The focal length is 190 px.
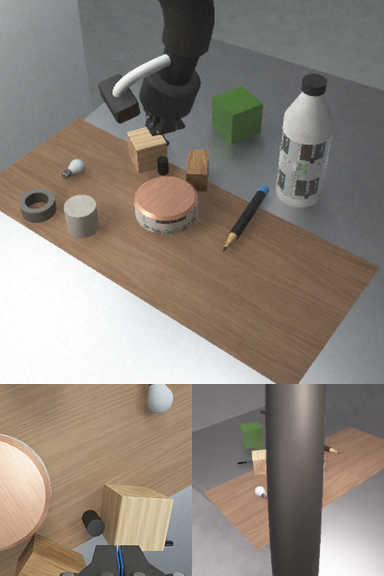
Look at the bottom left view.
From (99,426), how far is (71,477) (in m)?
0.05

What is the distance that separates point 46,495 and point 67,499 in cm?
4.2

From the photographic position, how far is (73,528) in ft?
0.60

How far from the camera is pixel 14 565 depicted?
17.5cm

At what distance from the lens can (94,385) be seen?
0.535 feet

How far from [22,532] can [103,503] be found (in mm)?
76

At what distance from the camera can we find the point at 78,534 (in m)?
0.19

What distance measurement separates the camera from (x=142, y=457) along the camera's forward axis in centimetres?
18.8

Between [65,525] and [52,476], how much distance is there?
0.05m

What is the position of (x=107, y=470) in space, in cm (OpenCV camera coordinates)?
(1.0, -0.9, 18.1)

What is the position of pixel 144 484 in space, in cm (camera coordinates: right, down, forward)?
(4.9, 0.5, 19.4)

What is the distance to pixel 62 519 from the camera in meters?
0.18

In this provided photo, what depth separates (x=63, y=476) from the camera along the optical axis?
17.1cm

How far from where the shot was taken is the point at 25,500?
0.434 ft

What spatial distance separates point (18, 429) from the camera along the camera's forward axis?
0.506 feet

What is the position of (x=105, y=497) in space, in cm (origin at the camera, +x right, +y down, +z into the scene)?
(0.9, 1.7, 17.6)
